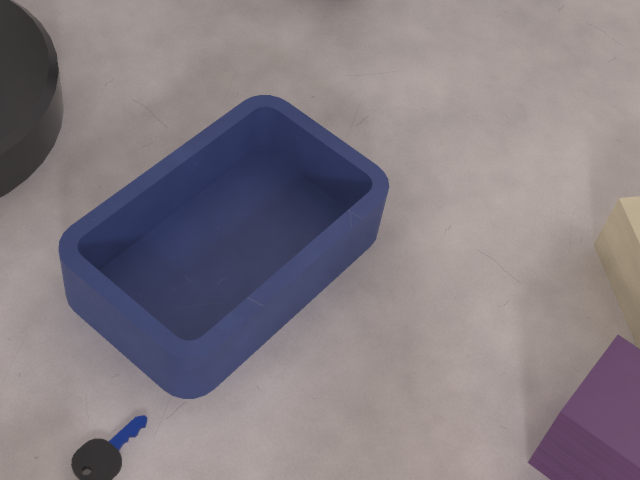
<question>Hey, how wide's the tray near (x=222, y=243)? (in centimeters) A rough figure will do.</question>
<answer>about 9 centimetres</answer>
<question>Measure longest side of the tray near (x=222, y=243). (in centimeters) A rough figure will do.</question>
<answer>about 14 centimetres</answer>
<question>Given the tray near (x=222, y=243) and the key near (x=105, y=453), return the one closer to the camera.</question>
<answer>the key</answer>
